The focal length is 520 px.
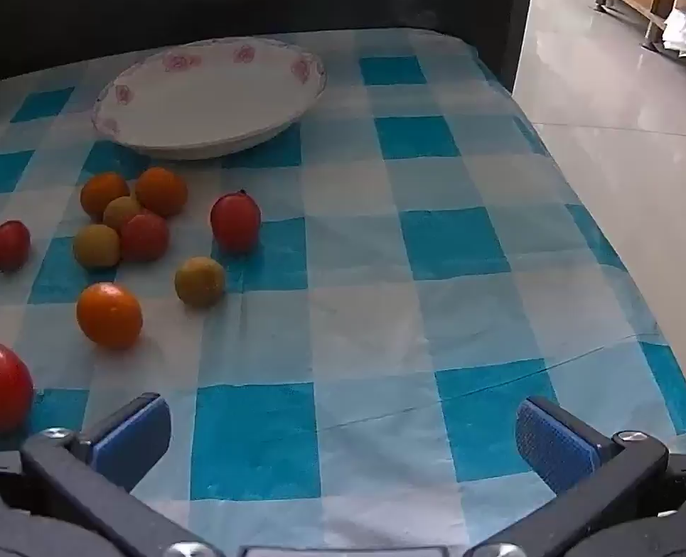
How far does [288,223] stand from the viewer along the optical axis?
12.56 inches

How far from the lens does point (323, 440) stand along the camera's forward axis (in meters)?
0.22

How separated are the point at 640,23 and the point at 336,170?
188.2cm

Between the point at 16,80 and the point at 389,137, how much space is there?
42.2 cm

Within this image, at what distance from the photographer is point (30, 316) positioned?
10.49 inches

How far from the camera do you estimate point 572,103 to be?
108.6 cm

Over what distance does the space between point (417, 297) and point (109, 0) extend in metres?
0.43

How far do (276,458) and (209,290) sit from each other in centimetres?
9.5

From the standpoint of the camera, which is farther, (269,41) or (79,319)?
(269,41)

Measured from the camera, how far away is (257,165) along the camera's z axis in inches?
14.14

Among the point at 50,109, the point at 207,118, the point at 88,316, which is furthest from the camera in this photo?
the point at 50,109

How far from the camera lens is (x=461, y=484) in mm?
208

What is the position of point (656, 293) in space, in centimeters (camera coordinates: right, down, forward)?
(46.0, 2.2, 68.3)

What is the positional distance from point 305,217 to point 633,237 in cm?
66.5

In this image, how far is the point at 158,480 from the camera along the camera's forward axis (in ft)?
0.68

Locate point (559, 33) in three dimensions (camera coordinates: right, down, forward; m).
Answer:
(0.676, -0.763, 1.430)

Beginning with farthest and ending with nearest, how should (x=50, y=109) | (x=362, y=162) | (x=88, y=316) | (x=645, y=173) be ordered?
(x=645, y=173) > (x=50, y=109) > (x=362, y=162) > (x=88, y=316)

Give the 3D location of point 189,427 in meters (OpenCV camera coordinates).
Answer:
(-0.069, 0.067, 0.227)

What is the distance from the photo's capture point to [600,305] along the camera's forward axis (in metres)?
0.27

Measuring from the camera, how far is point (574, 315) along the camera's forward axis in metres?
0.27

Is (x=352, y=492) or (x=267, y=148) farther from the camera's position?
(x=267, y=148)

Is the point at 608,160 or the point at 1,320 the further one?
the point at 608,160

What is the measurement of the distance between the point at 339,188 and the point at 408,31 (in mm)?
266
